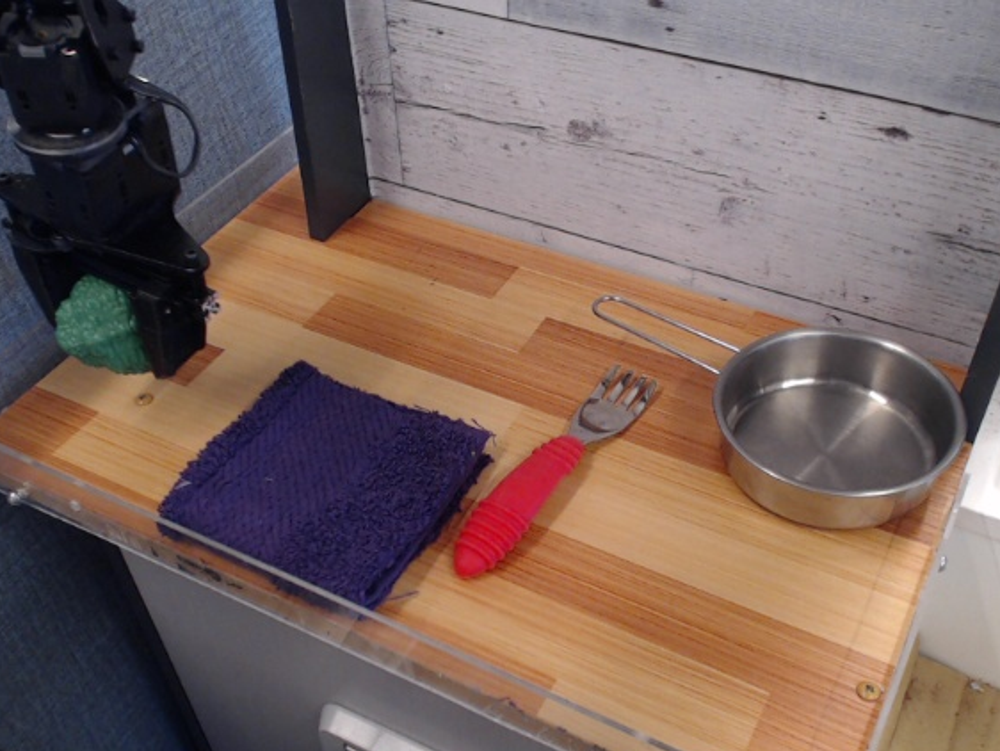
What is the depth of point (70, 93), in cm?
36.6
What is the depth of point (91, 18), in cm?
34.7
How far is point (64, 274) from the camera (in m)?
0.455
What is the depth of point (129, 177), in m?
0.406
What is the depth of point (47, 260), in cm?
43.7
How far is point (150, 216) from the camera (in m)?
0.423
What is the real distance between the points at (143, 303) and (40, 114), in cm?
7.7
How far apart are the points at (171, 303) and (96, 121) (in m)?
0.073
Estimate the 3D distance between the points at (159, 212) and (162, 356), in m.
0.058
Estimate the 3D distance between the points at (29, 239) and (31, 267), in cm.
1.3
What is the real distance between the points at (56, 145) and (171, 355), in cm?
9.5
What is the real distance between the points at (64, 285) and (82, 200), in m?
0.071
